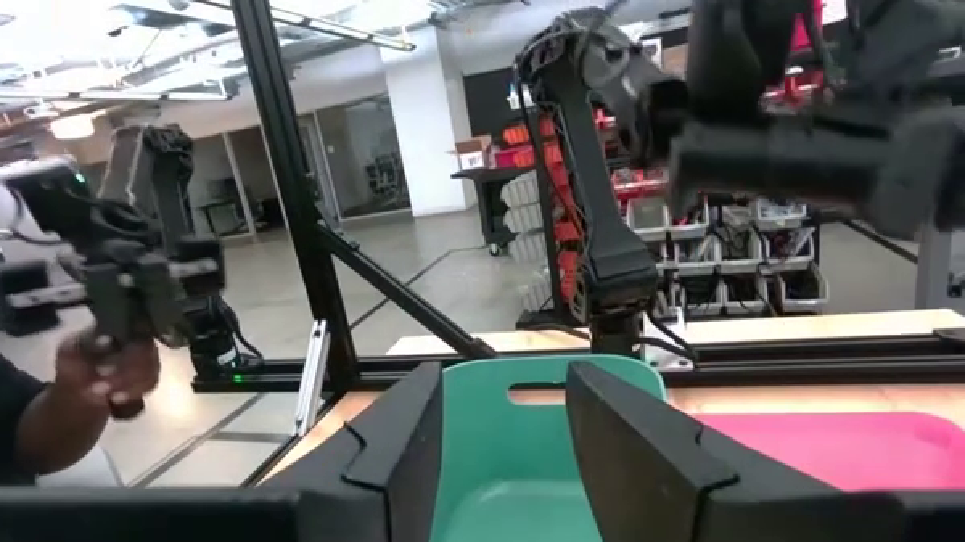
Q: Which way must the teal bin located at (502, 481) move to reach the controller located at (113, 348), left or right?
Options: left | right
A: left
Q: Within the camera frame, is the teal bin located at (502, 481) situated up or down from the controller located at (113, 348)?
Options: down | up
A: down
